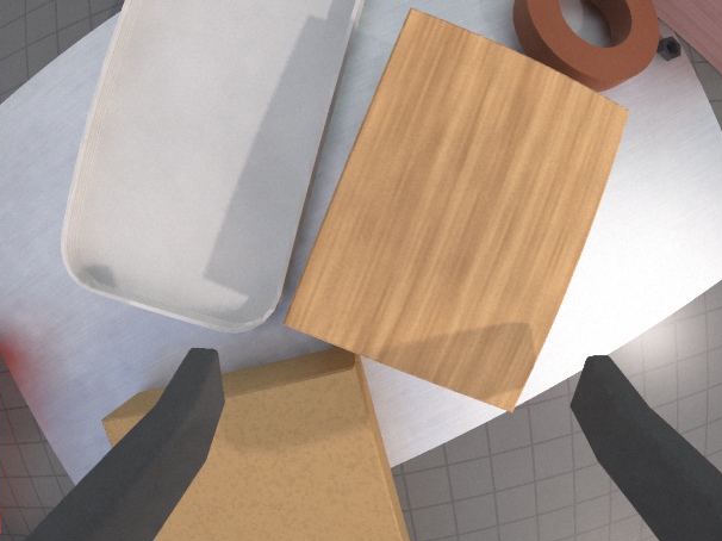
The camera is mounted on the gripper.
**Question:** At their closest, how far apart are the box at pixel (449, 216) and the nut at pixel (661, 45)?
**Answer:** ~2.4 inches.

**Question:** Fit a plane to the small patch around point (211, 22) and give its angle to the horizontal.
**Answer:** ~0°.

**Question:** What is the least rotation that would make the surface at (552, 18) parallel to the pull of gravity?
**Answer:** ~90°.

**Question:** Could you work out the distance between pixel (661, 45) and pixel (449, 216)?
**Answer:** ~5.5 inches.

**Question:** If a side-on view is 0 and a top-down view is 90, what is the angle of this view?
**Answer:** ~85°.

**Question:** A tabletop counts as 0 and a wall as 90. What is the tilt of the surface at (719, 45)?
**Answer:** ~90°.

